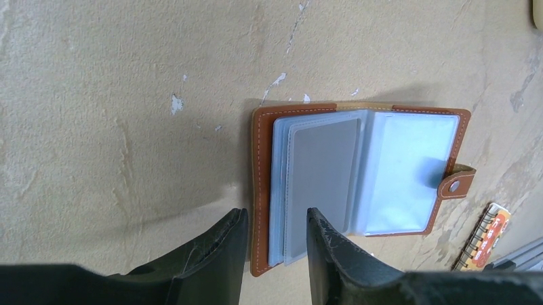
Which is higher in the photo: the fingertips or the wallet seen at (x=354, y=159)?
the wallet seen at (x=354, y=159)
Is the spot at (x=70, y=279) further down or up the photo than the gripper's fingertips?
down
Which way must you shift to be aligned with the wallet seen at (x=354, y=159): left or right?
right
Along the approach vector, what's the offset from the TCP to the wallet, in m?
0.050
